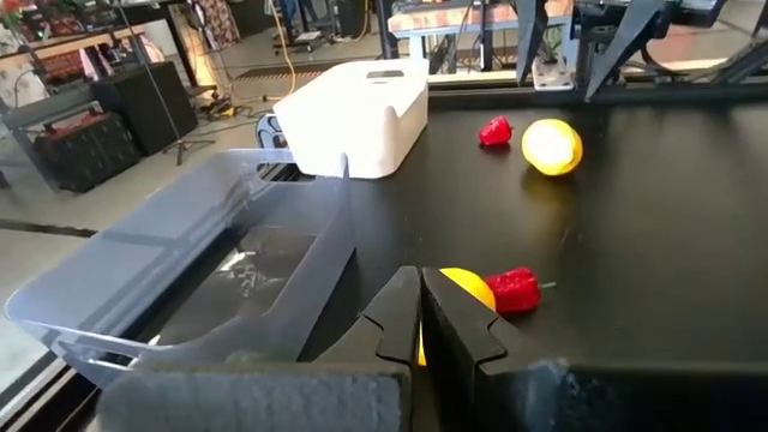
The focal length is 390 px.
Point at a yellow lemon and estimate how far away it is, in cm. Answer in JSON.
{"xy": [553, 150], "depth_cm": 36.2}
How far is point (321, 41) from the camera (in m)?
4.92
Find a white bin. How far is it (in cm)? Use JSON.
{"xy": [353, 114], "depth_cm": 38.8}
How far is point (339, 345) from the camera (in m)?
0.06
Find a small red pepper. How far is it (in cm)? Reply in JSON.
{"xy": [513, 286], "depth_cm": 24.2}
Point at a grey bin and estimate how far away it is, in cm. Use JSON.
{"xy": [76, 307], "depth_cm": 23.6}
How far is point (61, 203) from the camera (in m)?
2.50
